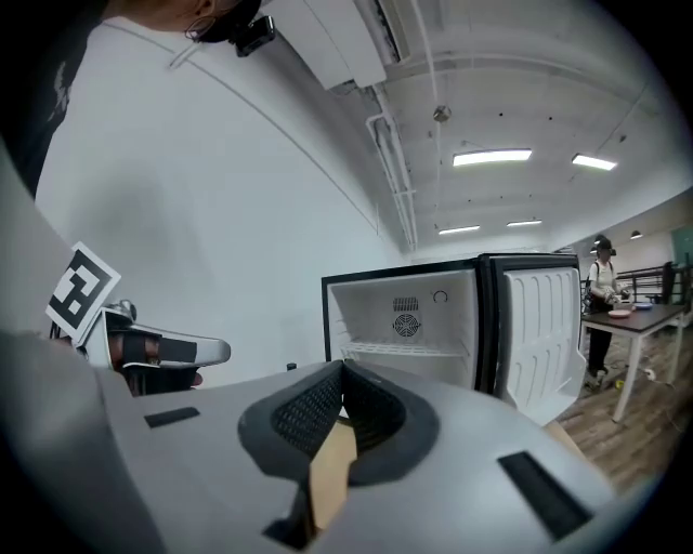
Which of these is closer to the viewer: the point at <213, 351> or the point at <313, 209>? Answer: That would be the point at <213, 351>.
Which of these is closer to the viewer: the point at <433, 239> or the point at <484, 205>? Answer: That would be the point at <484, 205>.
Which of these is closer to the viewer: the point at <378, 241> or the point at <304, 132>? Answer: That would be the point at <304, 132>.
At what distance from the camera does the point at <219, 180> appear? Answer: Depth: 43.0 centimeters.
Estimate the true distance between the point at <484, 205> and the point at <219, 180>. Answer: Roughly 491.9 centimeters in a straight line.
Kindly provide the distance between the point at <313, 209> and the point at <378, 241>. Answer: Best guess: 151.3 centimeters.
